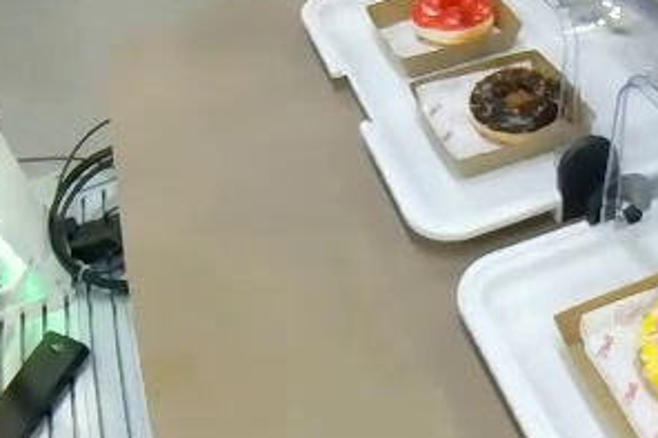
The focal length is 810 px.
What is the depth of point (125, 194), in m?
0.772
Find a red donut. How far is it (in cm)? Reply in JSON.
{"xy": [452, 14], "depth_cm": 85.4}
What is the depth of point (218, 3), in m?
1.001
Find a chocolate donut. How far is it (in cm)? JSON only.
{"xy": [514, 103], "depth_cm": 74.8}
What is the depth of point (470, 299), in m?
0.606
